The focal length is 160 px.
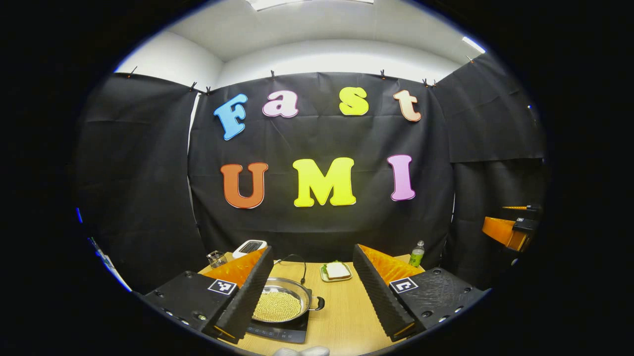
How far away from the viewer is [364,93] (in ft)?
2.84

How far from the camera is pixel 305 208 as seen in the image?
0.86 m

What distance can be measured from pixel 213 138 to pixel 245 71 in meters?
0.71

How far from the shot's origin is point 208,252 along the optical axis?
2.720 feet

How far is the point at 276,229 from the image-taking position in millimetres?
850

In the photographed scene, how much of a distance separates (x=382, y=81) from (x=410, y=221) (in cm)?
109.5

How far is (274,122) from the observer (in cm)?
86.1

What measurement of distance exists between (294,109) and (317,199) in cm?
61.8

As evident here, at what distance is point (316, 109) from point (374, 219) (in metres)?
0.81

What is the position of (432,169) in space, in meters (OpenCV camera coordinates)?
(0.712, -0.069, 0.780)

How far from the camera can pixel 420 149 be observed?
31.29 inches

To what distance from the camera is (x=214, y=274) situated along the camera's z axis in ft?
0.24

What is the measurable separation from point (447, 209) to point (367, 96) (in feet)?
3.17

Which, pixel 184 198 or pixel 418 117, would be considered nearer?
pixel 184 198

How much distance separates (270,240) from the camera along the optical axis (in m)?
0.85

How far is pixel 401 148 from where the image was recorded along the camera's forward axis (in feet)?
2.74

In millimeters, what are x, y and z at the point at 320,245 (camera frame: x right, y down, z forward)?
(24, 437, 844)

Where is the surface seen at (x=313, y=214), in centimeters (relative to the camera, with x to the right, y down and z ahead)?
(-1.5, 22.1, 85.6)

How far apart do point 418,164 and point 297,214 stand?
0.78m
